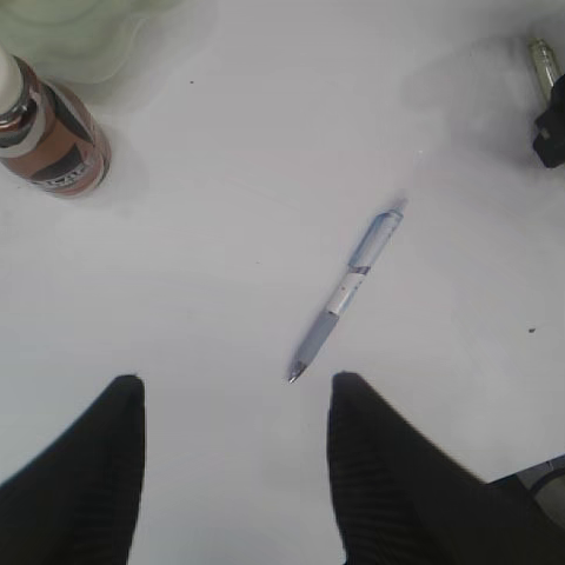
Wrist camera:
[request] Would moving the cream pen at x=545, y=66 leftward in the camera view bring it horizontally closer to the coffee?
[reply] yes
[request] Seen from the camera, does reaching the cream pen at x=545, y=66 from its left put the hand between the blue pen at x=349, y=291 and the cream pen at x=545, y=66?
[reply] yes
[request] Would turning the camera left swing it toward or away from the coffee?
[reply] toward
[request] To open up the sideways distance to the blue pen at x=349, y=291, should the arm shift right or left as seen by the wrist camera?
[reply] left
